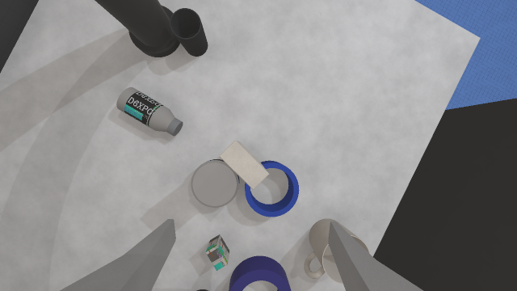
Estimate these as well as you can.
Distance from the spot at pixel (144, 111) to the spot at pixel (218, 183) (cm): 17.5 cm
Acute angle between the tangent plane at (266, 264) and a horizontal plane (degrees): 90°
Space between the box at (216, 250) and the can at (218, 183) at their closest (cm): 6.0 cm
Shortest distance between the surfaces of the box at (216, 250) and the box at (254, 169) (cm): 13.7 cm
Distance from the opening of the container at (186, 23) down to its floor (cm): 7.2 cm
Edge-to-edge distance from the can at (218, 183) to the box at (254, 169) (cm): 1.7 cm
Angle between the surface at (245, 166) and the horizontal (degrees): 0°
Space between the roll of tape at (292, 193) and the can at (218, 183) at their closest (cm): 1.1 cm
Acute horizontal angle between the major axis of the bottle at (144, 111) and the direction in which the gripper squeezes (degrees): 30°
